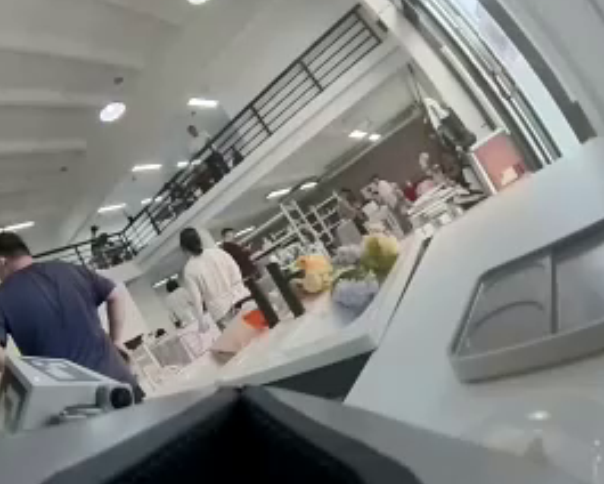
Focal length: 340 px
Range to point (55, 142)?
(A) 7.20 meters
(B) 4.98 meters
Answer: (B) 4.98 meters
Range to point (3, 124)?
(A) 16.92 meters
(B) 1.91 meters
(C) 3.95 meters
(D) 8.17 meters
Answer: (C) 3.95 meters
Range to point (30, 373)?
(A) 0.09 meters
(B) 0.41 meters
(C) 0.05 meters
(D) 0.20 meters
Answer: (D) 0.20 meters
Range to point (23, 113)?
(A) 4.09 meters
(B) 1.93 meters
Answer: (A) 4.09 meters
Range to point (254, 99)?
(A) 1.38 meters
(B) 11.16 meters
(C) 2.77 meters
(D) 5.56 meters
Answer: (D) 5.56 meters
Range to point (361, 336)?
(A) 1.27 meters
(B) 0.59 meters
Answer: (B) 0.59 meters
